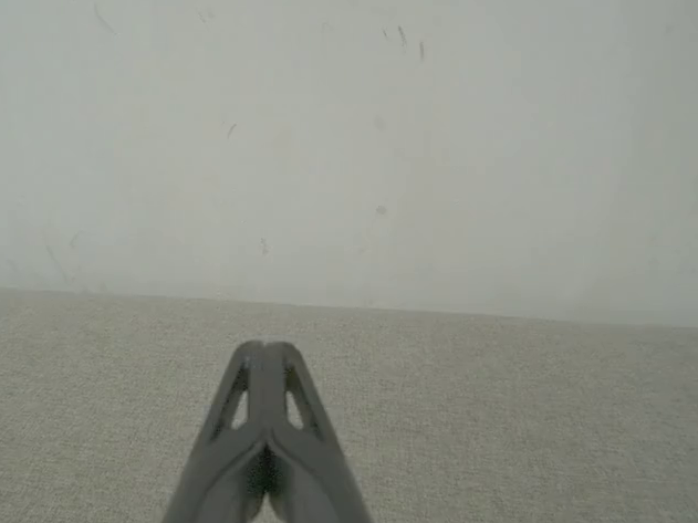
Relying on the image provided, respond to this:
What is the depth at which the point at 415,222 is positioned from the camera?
622 millimetres

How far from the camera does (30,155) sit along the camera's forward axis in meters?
0.618

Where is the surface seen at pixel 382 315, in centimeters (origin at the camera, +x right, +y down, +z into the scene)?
(2.9, 4.9, 49.3)

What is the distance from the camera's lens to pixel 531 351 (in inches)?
17.29

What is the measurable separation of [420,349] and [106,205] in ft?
1.384

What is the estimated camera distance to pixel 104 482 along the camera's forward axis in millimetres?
266

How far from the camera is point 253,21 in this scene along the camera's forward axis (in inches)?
22.22

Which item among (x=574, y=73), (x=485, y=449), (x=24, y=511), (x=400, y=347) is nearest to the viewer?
(x=24, y=511)

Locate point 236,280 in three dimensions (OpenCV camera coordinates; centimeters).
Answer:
(-13.7, 2.2, 65.5)

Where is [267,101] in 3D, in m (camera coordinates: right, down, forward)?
(-0.087, -0.166, 0.588)

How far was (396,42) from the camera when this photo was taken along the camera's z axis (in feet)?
1.859

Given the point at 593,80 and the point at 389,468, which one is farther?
the point at 593,80

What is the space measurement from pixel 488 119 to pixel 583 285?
0.213 meters

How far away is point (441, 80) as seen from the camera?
1.887 ft

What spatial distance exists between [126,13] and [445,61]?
32.5 centimetres

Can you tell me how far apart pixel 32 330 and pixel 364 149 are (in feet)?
1.229

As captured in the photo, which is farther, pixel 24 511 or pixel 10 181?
pixel 10 181

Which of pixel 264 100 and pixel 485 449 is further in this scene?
pixel 264 100

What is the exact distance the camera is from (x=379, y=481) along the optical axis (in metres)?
0.283

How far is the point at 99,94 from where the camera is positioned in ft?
1.942

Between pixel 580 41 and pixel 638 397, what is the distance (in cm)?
34.3

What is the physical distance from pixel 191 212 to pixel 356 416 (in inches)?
14.99

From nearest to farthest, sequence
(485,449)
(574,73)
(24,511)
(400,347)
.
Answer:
(24,511) < (485,449) < (400,347) < (574,73)
